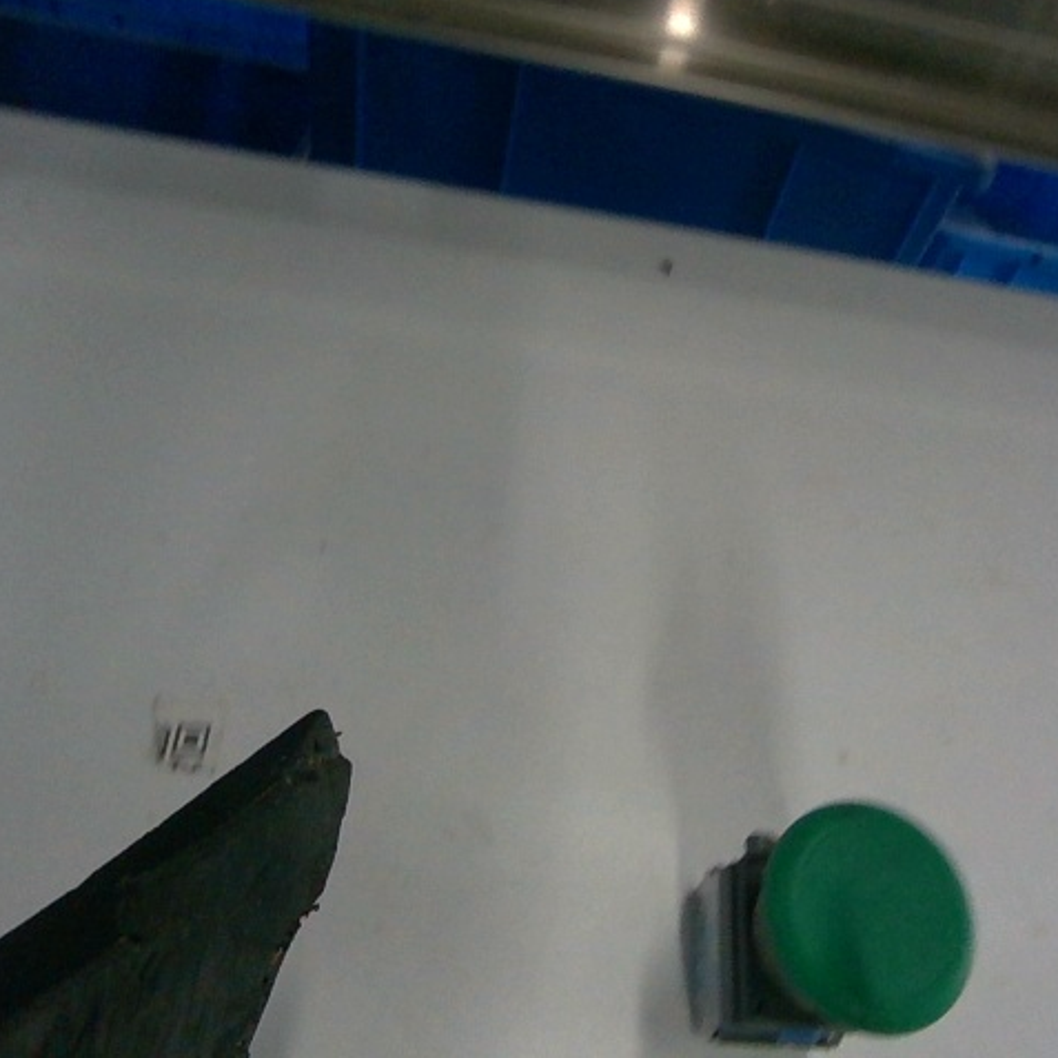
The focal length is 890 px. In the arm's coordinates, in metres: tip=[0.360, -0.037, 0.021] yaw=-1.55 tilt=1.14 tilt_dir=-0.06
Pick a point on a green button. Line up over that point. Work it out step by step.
Green button: at (859, 928)
Spot straight below the gripper: (578, 944)
Error right in the image ≈ 0.037 m
Error up in the image ≈ -0.009 m
Image right, in the arm's axes = (cos(yaw), sin(yaw)) = (cos(-1.55), sin(-1.55)) = (0.021, -1.000)
Image up, in the arm's axes = (-sin(yaw), cos(yaw)) = (1.000, 0.021)
Move = error right × image right + error up × image up = 0.037 × (0.021, -1.000) + (-0.009) × (1.000, 0.021) = (-0.008, -0.037) m
Target = tip + move = (0.360, -0.037) + (-0.008, -0.037) = (0.352, -0.074) m
Distance to move = √((-0.008)² + (-0.037)²) = 0.038 m
Lined up to begin with (within 0.02 m)? 0.038 ≥ 0.02, so no
